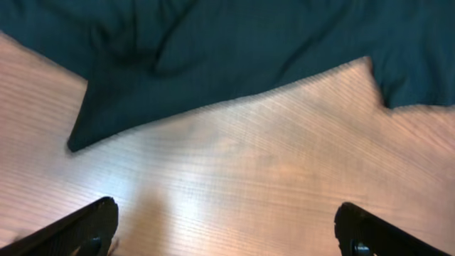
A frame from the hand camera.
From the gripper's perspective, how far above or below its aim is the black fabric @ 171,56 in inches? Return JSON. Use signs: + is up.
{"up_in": 1.4}
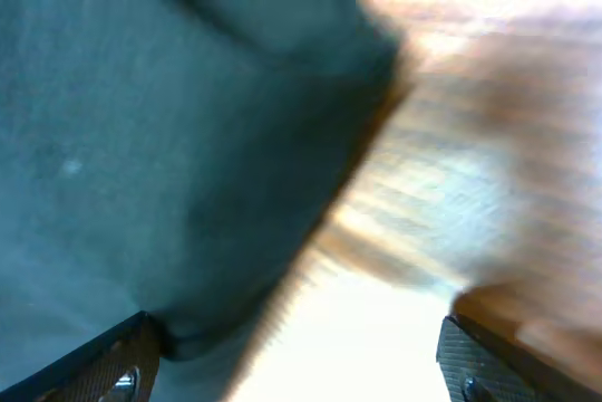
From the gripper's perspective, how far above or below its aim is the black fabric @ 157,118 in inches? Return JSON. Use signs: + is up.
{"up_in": 1.8}
